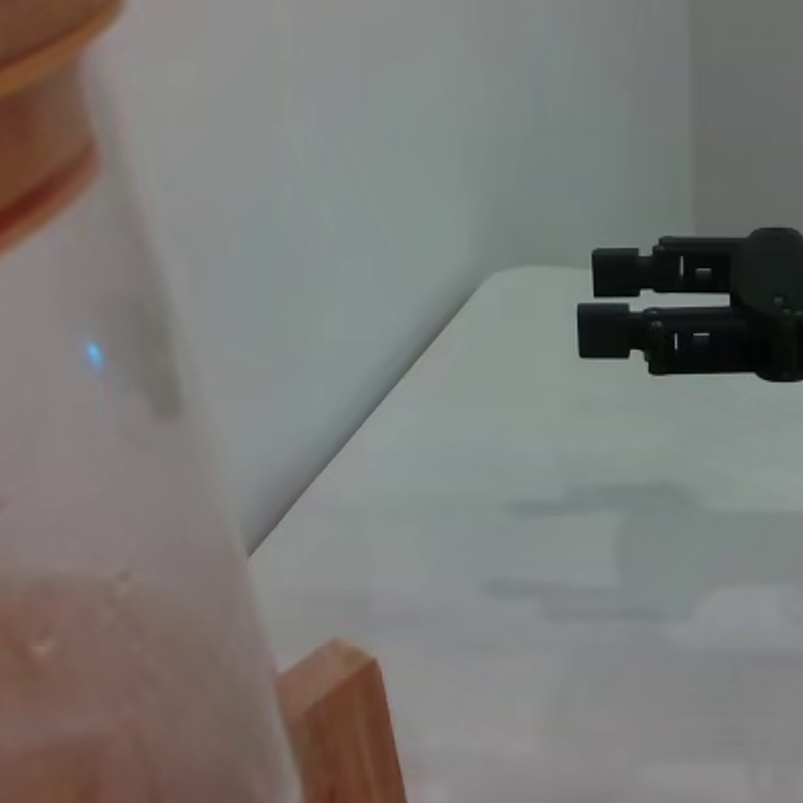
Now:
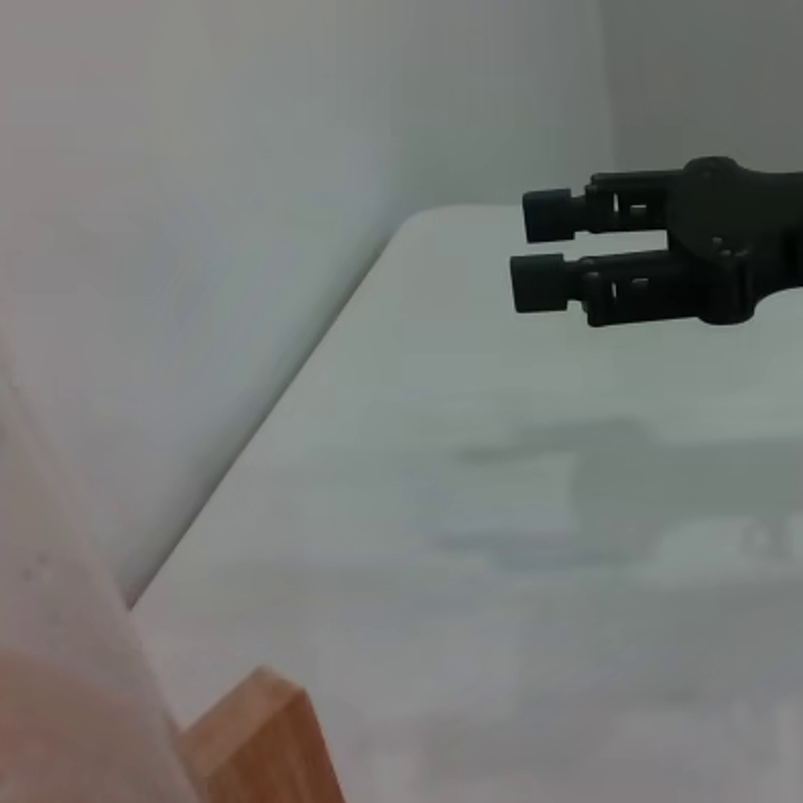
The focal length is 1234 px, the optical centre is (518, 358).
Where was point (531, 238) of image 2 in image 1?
[597, 293]
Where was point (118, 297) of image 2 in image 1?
[202, 322]
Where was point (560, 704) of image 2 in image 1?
[592, 748]
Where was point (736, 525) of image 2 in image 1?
[780, 591]
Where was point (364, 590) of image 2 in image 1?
[409, 624]
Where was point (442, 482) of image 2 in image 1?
[492, 528]
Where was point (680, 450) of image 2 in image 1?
[728, 515]
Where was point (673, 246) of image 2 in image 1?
[735, 304]
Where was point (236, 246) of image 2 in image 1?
[315, 287]
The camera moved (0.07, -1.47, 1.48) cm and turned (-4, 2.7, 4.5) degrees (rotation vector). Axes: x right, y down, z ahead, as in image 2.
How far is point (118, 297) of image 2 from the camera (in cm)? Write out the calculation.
Match in image 1: (202, 322)
Lens distortion: small
With the camera's turn undone = (202, 322) rotated by (4, -2.7, -4.5) degrees = (133, 262)
Disparity in y = 262 - 297 = -35 px
Pixels from centre = 262 - 358 = -96 px
Depth = (focal length × move down - pixels from centre × move ahead) / disparity = (1234 × (-1.47) - (-96) × 1.48) / (-35) = (-1813.98 - (-142.08)) / (-35) = -1671.9 / (-35) = 47.8 cm
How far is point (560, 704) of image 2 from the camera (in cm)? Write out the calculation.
Match in image 1: (592, 748)
Lens distortion: small
With the camera's turn undone = (592, 748) rotated by (4, -2.7, -4.5) degrees = (559, 650)
Disparity in y = 650 - 704 = -54 px
Pixels from centre = 650 - 358 = 292 px
Depth = (focal length × move down - pixels from centre × move ahead) / disparity = (1234 × (-1.47) - 292 × 1.48) / (-54) = (-1813.98 - 432.16) / (-54) = -2246.14 / (-54) = 41.6 cm
